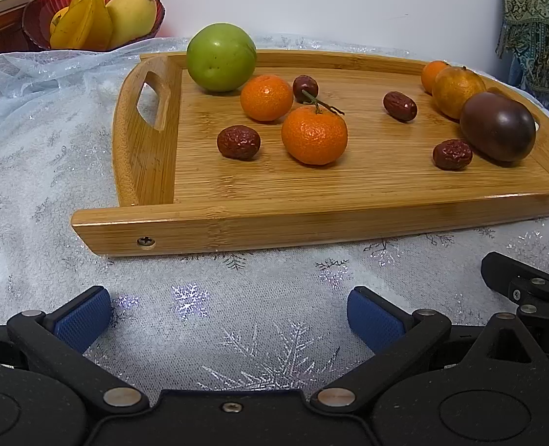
Prompt: Is pixel (135, 390) farther from the camera than pixel (541, 201), or is it the other way around? Tell me briefly.
Response: Of pixel (135, 390) and pixel (541, 201), the more remote from the camera is pixel (541, 201).

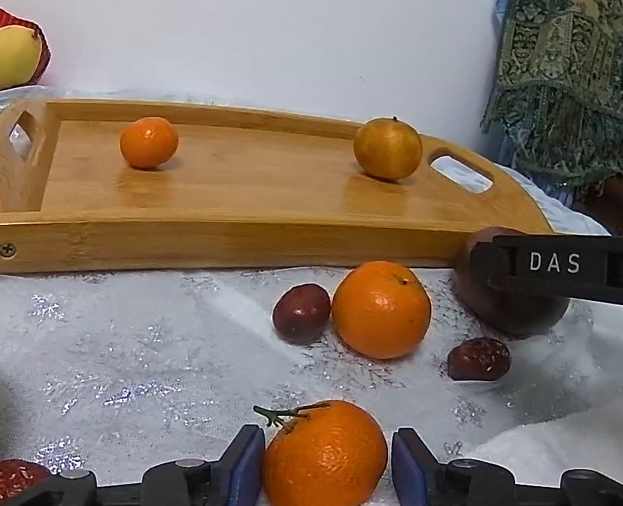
Prompt: Is pixel (86, 138) farther from the camera than pixel (147, 382), or is it the other way around? Tell me briefly.
Response: Of pixel (86, 138) and pixel (147, 382), the more remote from the camera is pixel (86, 138).

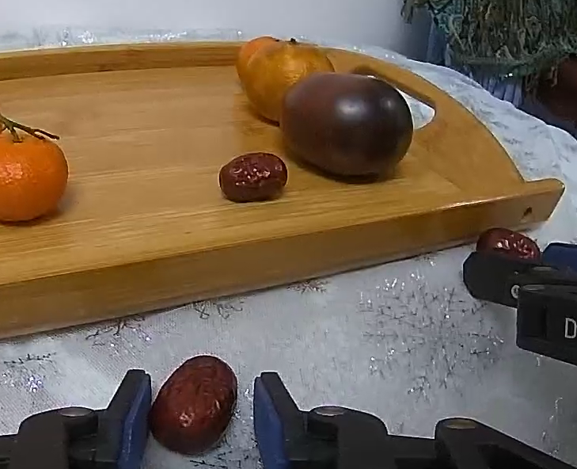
Prompt: Is pixel (391, 283) farther from the camera than pixel (297, 387), or is it the other way around? Tell me briefly.
Response: Of pixel (391, 283) and pixel (297, 387), the more remote from the camera is pixel (391, 283).

